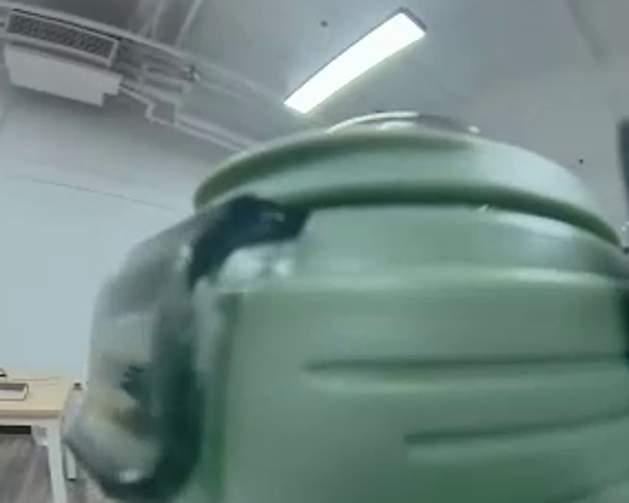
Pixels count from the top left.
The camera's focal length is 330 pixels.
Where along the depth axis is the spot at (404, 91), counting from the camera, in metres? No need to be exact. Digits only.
3.4
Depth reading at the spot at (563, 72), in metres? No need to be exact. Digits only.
2.4
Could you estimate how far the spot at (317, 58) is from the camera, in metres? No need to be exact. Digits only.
3.1
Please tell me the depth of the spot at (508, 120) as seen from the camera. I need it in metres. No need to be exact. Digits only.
3.3
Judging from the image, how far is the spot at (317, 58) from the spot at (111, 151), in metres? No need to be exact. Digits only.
2.0
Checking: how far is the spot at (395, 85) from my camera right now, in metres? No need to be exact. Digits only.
3.3
